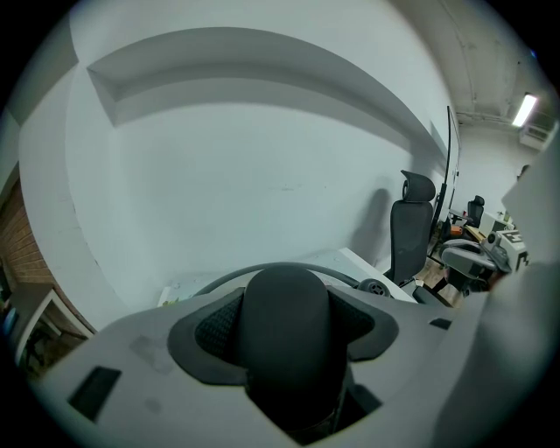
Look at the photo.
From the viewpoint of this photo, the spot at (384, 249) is 1.004 m away.
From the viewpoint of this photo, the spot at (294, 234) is 0.559 m away.
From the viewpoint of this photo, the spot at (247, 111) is 0.325 m away.
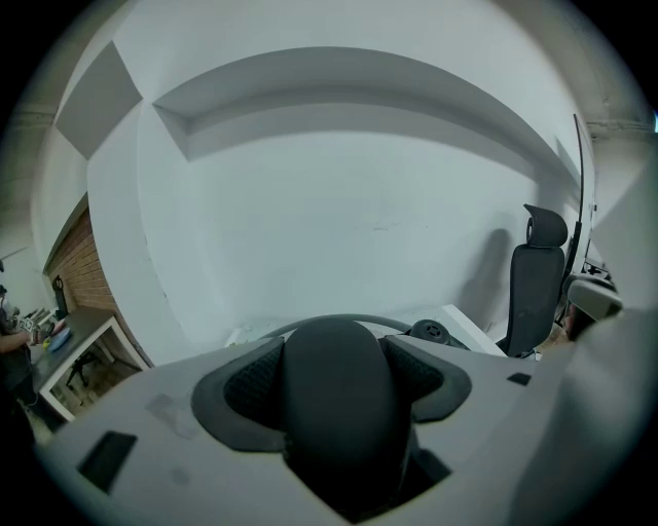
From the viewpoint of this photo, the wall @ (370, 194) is 0.419 m away.
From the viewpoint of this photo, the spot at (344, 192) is 0.412 m away.
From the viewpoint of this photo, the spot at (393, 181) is 0.410 m away.
